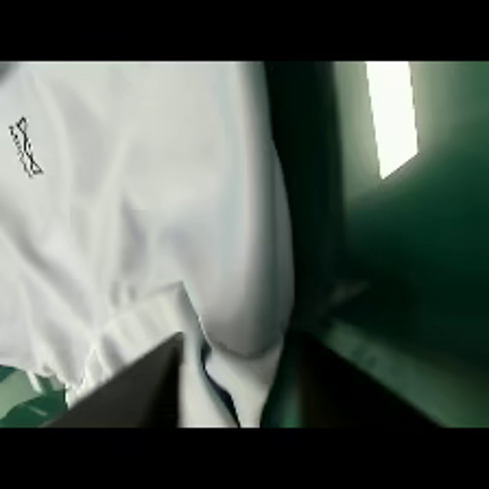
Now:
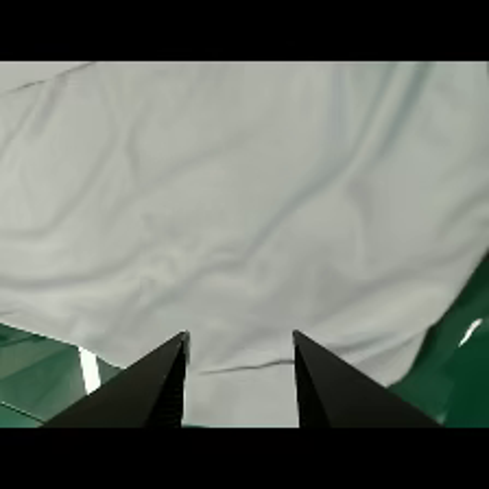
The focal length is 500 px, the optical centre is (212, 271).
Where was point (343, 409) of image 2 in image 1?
on the gripper
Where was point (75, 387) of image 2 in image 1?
out of view
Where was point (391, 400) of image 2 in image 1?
on the gripper
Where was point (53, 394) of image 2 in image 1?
out of view
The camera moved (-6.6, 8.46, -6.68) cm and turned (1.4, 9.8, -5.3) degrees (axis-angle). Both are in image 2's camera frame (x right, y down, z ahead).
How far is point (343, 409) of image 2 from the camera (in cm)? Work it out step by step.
In image 1: it moves with the camera, so can't triangulate
Estimated depth ≈ 12.3 cm
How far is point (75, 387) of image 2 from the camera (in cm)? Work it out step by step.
In image 1: out of view, so can't triangulate
Estimated depth ≈ 44.3 cm
